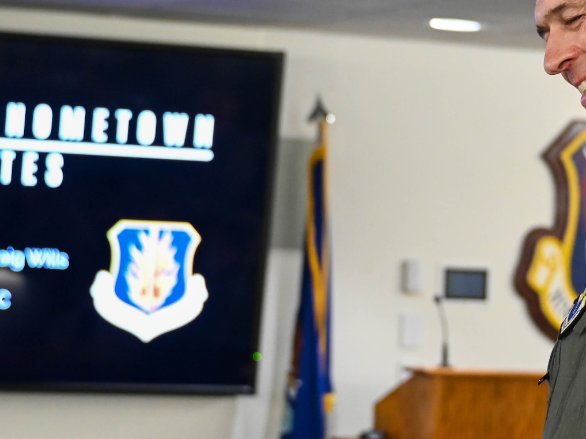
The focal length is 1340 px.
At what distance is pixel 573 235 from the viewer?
625cm

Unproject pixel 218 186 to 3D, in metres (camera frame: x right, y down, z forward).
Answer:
(-0.31, -0.14, 5.58)

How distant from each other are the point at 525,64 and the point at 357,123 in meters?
0.87

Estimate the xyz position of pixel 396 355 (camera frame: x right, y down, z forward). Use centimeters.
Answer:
(46, 61, 605)

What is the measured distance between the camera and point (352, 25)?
5681 mm

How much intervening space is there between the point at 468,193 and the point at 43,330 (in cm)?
204

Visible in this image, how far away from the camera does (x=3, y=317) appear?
539 cm

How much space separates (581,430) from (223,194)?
4.37m

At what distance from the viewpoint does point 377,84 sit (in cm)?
604

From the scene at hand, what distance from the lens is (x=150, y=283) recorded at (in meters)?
5.53

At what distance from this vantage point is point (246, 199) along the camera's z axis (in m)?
5.61

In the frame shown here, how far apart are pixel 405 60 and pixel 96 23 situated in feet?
4.63

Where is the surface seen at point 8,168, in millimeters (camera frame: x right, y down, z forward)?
(-1134, -205, 5342)

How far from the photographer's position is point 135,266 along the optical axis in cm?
551

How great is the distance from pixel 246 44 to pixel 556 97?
1.50 m

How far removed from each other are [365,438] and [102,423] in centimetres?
111

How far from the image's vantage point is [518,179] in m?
6.24

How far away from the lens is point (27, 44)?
535cm
